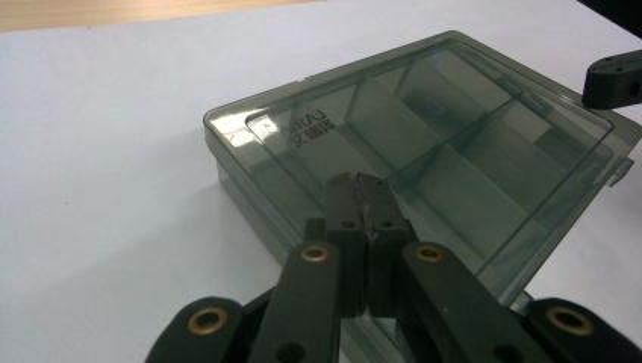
Need depth of the spot at pixel x=601, y=239 from the camera. Answer: 21.1 cm
Which one is less deep in the scene, the spot at pixel x=161, y=77 or the spot at pixel x=556, y=15? Answer: the spot at pixel x=161, y=77
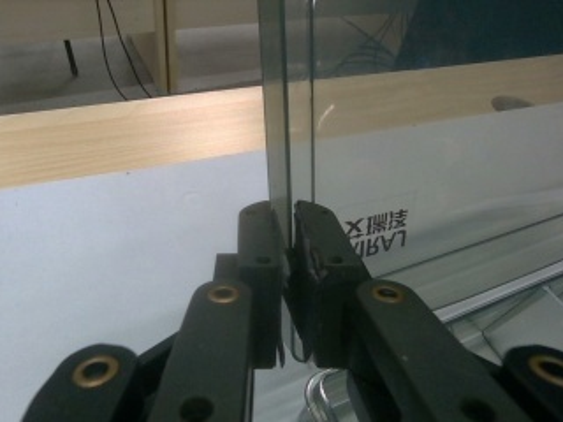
Need depth of the spot at pixel x=190, y=145 from the camera. Answer: 26.7 cm
Which one is less deep in the scene, the spot at pixel x=139, y=64 or the spot at pixel x=222, y=231? Answer: the spot at pixel x=222, y=231
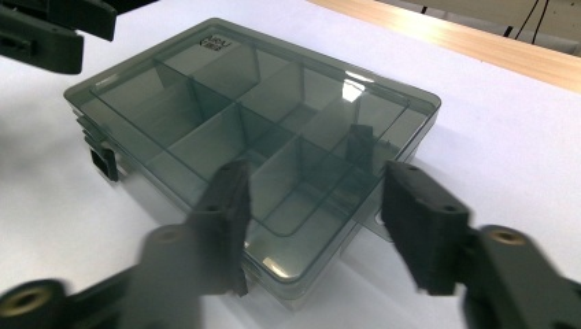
Need depth of the spot at pixel x=23, y=133 from the camera. Answer: 24.2 cm
Which one is less deep in the scene, the spot at pixel x=22, y=124 or the spot at pixel x=243, y=107? Answer: the spot at pixel x=243, y=107
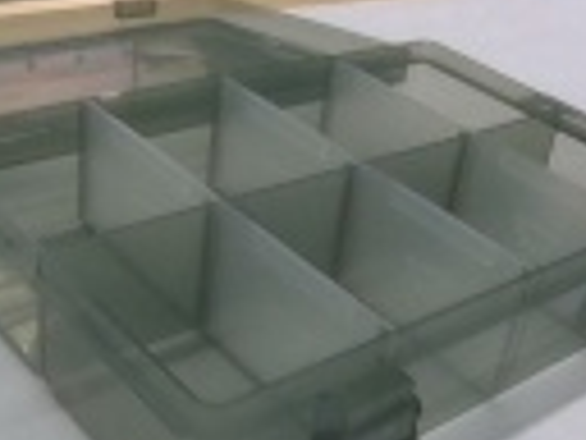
Need depth of the spot at pixel x=66, y=414 from the camera. Answer: 23.3 cm
Which one is less deep in the scene, the spot at pixel x=103, y=213 or the spot at pixel x=460, y=71? Answer: the spot at pixel x=103, y=213
